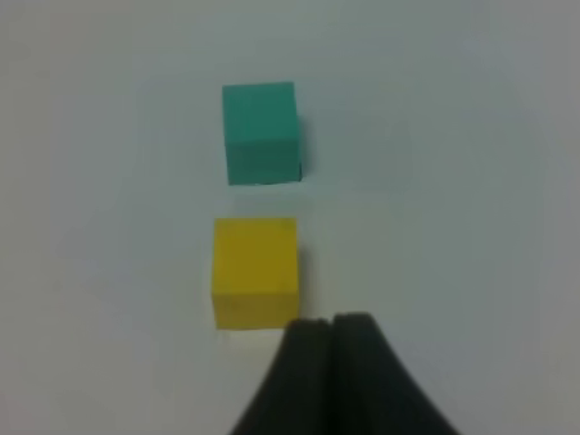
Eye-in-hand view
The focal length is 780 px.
[request] Taking image rows numbered from the bottom, is the row of the yellow cube at pixel column 254, row 279 minus the row of the teal cube at pixel column 263, row 153 positive or negative?
[reply] negative
[request] Compared with the teal cube at pixel column 263, row 153, does the yellow cube at pixel column 254, row 279 have more room between it and the photo's bottom edge?
[reply] no
